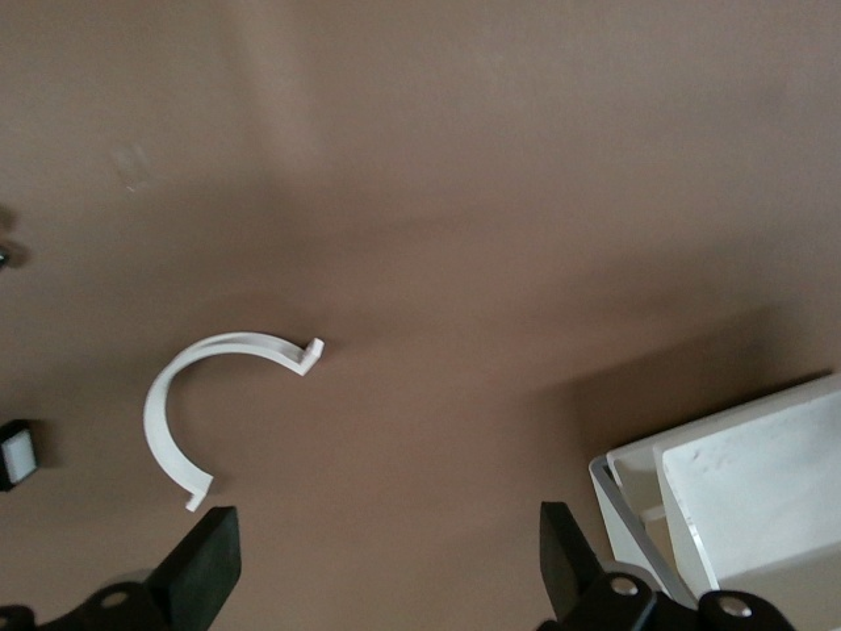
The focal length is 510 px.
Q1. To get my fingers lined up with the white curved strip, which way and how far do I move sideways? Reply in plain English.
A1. It's 11.8 cm to the left.

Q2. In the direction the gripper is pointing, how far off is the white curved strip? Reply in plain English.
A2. 25.3 cm in the pointing direction.

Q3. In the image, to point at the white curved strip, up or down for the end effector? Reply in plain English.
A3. Direction: up.

